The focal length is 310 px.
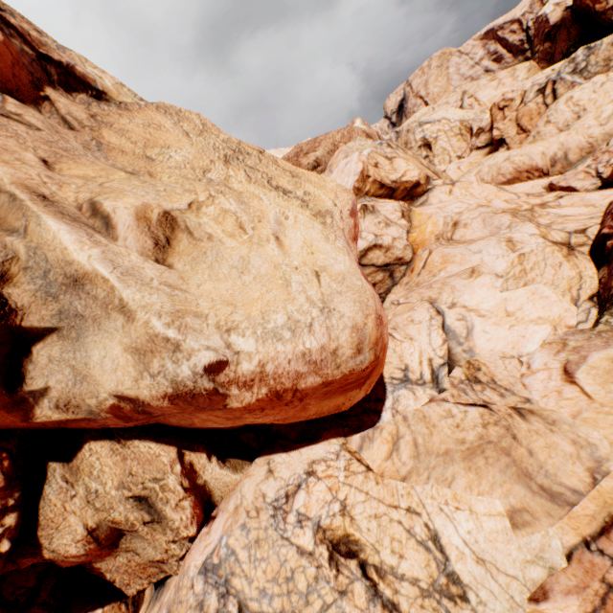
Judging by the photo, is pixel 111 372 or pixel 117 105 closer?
pixel 111 372

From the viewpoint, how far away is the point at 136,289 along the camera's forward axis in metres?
4.78

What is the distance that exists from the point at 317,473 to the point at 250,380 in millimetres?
3778

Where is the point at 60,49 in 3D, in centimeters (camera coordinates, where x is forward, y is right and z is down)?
(1235, -990, -1036)

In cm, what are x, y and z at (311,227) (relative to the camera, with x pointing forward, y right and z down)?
(811, 14, -209)

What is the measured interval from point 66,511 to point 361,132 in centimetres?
2776

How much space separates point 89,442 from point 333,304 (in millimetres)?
6543

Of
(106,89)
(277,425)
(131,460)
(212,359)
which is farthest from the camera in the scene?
(106,89)

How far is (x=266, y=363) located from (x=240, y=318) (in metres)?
0.89

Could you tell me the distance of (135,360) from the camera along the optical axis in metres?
4.64

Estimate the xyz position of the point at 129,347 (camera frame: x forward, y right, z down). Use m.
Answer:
(4.66, -2.68, 0.62)

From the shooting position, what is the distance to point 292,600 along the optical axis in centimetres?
570

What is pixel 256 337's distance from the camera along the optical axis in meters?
4.69

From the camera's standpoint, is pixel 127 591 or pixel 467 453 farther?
pixel 127 591

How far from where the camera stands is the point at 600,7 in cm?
5131

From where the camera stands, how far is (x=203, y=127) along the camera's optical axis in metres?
12.7

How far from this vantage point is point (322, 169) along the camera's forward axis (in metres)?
23.3

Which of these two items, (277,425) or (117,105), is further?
(117,105)

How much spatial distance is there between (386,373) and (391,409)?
1.15 metres

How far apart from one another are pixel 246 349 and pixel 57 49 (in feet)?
51.9

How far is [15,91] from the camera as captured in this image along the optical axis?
927 centimetres

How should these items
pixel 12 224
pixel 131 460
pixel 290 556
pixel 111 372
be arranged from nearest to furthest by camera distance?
pixel 111 372 → pixel 12 224 → pixel 290 556 → pixel 131 460

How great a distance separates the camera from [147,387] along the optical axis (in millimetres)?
4719
